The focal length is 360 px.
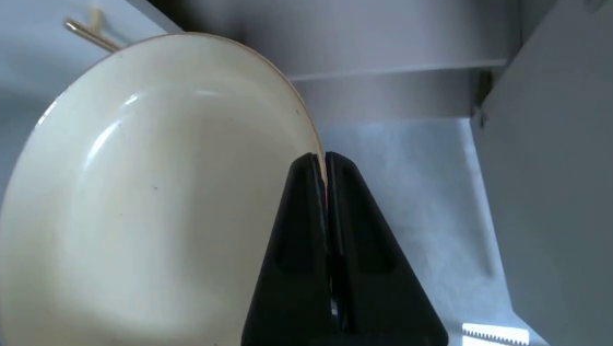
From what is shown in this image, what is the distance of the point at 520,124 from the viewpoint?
41.4cm

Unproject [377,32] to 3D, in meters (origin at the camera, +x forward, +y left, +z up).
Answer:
(0.520, -0.102, 0.202)

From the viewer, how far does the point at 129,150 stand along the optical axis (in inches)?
6.66

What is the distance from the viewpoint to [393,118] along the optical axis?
0.766 m

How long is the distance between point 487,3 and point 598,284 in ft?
1.169

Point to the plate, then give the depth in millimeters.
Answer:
[155, 219], 166 millimeters

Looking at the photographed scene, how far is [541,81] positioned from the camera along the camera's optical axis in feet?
1.128

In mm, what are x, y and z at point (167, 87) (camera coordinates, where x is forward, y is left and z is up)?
(166, 65, 40)

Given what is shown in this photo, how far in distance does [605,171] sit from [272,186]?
0.243 meters

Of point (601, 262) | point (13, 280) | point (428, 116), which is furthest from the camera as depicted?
point (428, 116)

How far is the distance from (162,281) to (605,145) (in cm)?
29.0

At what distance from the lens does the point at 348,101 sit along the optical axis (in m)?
0.791

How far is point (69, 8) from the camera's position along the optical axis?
12.51 inches

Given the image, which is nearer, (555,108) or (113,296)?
(113,296)

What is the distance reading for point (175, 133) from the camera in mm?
168

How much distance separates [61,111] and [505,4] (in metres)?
0.508

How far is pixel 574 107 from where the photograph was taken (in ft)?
0.933

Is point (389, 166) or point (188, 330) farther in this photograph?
point (389, 166)
